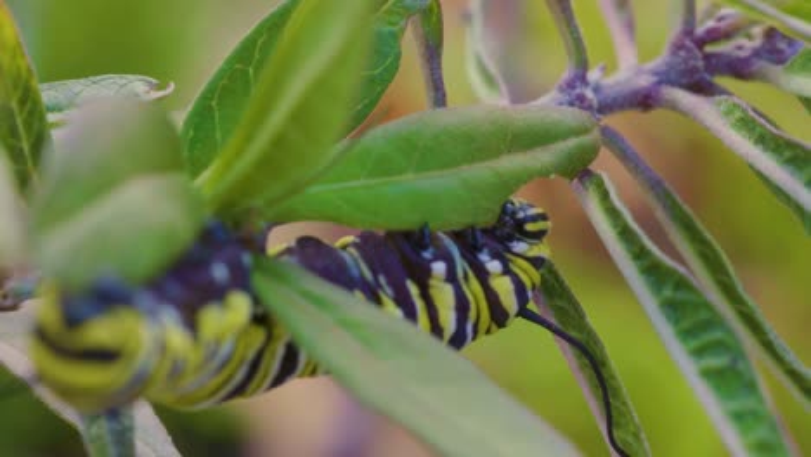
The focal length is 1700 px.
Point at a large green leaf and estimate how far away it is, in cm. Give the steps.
Location: (446, 168)
Endpoints: (266, 213), (595, 130)
Size in pixels = √((595 - 266)² + (213 - 130)²) = 339 px
Actual size ≈ 2.8 cm
Distance = focal length × actual size / size in pixels = 1700 × 2.8 / 339 = 14.0 cm
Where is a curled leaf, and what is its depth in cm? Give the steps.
Location: (97, 90)
Endpoints: (44, 99), (172, 83)
Size in pixels = √((172 - 44)² + (99 - 83)²) = 129 px
Actual size ≈ 1.2 cm
Distance = focal length × actual size / size in pixels = 1700 × 1.2 / 129 = 15.8 cm
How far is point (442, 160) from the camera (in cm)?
13.8
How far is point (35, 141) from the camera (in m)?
0.137
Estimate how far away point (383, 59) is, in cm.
15.7
